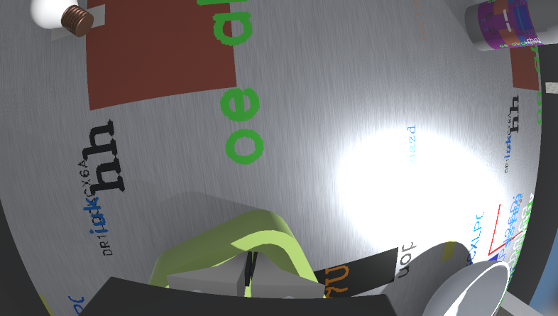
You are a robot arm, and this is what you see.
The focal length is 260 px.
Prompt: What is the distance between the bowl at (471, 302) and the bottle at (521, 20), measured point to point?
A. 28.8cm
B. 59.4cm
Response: A.

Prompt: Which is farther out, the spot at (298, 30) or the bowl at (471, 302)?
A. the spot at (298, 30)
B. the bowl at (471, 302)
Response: B.

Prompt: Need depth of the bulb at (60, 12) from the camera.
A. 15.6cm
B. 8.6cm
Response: B.

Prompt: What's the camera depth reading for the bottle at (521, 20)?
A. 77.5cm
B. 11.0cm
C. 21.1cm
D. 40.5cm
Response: B.

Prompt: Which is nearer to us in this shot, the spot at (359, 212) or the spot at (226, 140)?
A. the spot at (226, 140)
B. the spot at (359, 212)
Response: A.

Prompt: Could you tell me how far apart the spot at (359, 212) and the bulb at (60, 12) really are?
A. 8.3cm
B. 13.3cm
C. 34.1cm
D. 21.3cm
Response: D.

